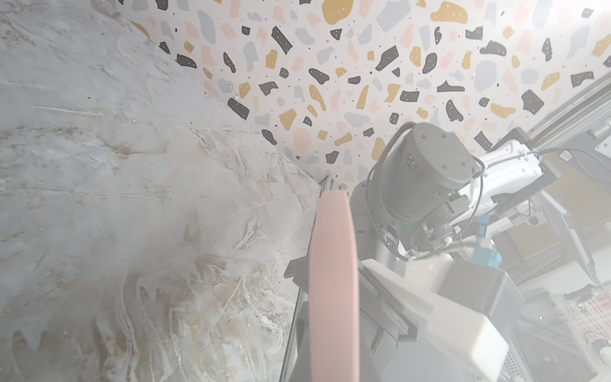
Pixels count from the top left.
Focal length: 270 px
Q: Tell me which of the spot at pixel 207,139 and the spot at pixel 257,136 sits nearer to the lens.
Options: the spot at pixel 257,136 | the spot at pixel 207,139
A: the spot at pixel 207,139
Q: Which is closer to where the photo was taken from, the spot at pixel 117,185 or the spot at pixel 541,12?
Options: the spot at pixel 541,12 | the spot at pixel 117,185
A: the spot at pixel 117,185
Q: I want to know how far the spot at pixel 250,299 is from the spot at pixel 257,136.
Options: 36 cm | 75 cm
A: 36 cm
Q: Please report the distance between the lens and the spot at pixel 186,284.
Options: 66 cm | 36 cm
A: 36 cm
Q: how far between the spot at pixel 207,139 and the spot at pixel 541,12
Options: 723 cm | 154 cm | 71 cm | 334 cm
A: 71 cm
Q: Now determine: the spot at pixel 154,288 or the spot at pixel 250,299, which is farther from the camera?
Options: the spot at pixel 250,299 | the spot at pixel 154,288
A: the spot at pixel 250,299
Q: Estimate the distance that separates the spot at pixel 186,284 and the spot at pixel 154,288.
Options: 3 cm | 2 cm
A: 3 cm
